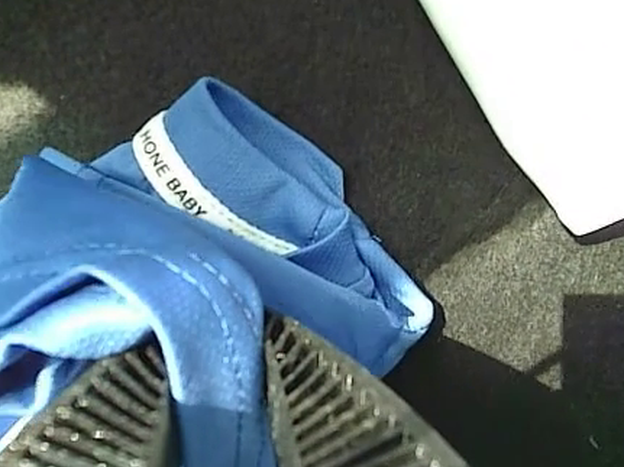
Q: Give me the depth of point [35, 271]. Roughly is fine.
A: Maybe 5 inches.
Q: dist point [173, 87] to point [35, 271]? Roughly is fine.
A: About 3 inches.
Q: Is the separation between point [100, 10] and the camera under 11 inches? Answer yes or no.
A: yes
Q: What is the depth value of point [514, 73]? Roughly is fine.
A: Close to 7 inches.
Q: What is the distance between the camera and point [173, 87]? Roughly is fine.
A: Approximately 7 inches.
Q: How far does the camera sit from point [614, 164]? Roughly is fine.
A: It's 7 inches away.
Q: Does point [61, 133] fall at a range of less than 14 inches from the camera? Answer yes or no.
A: yes
